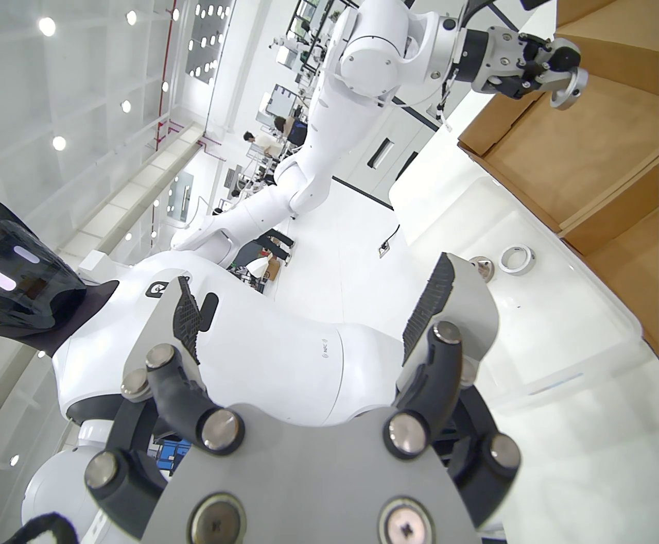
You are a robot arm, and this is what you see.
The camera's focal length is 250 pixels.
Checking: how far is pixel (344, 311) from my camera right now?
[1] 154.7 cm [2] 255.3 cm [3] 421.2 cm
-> 2
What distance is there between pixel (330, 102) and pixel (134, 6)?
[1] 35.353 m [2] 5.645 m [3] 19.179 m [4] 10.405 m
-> 2
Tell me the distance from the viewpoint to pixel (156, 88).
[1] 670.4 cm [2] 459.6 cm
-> 2
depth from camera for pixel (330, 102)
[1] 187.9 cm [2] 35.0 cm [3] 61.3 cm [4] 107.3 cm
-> 2
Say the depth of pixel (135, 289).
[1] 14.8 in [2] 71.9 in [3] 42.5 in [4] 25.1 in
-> 1
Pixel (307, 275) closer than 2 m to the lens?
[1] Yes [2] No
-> 2
